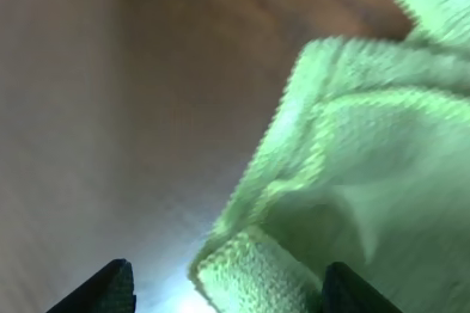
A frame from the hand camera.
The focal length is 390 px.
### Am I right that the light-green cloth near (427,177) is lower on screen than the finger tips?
no

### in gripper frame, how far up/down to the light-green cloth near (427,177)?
20 mm up

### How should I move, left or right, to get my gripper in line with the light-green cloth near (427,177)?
right

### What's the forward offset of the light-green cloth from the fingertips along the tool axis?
22 mm

